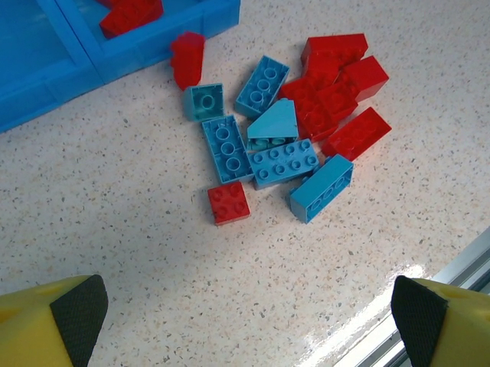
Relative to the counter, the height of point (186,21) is 0.05 m.
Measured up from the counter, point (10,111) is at 0.04 m.
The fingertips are 0.18 m off the counter.
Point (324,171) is 0.03 m above the counter.
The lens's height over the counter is 0.28 m.
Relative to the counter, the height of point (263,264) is 0.00 m.
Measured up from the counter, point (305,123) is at 0.02 m.
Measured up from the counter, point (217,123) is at 0.02 m.
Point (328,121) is 0.02 m above the counter.
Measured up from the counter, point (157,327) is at 0.00 m.
